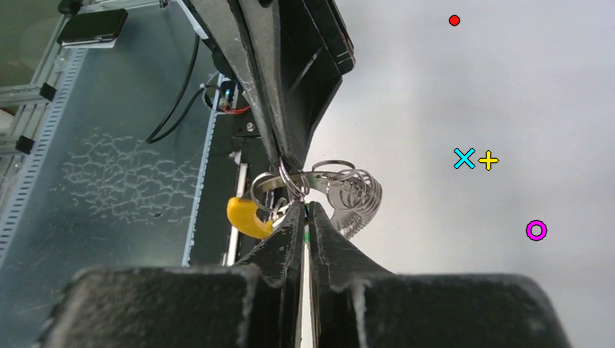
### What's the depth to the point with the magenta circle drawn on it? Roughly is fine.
Approximately 38 centimeters

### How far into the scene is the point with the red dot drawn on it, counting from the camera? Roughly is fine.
Approximately 52 centimeters

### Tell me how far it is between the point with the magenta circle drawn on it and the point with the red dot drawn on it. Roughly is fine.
Approximately 35 centimeters

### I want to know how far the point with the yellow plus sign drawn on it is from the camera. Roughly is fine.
Approximately 42 centimeters

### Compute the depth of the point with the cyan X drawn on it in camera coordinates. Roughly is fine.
Approximately 43 centimeters

